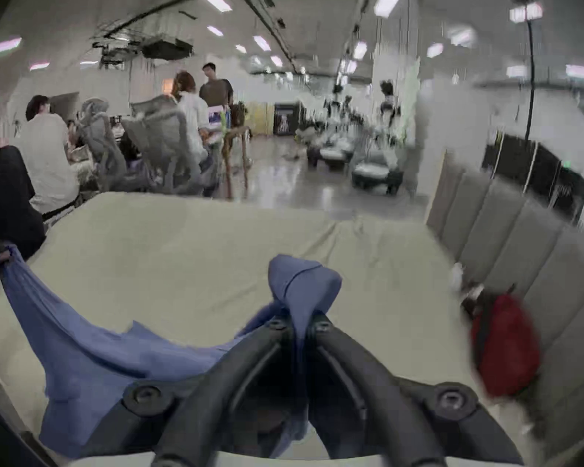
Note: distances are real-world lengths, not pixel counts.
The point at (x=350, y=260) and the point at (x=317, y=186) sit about 233.1 centimeters from each other.
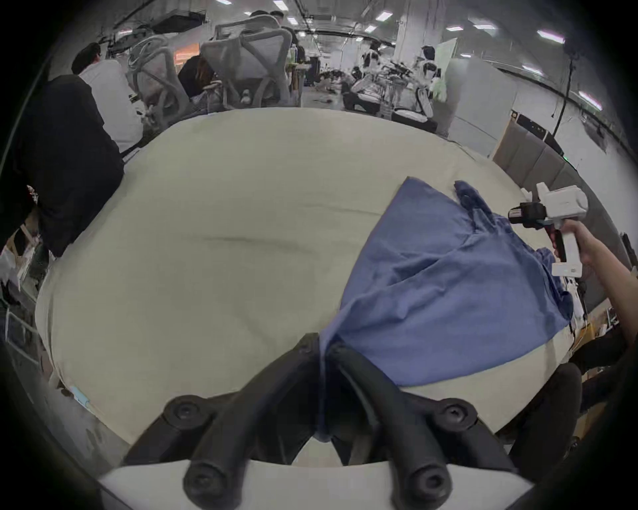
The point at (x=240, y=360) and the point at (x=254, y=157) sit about 40.6 centimeters from each other.
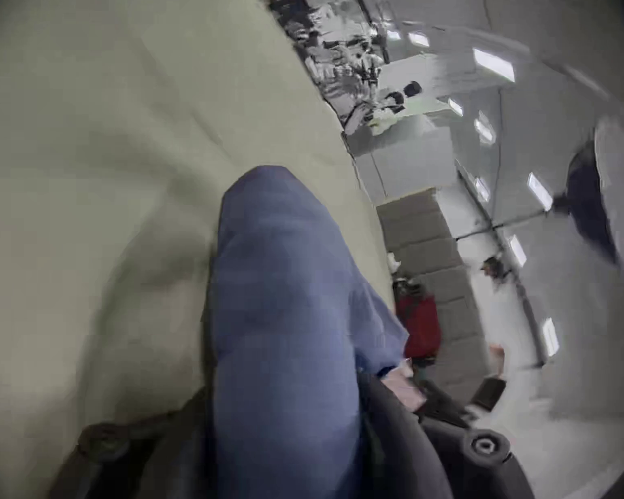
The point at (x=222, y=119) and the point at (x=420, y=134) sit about 339.0 centimeters from each other.
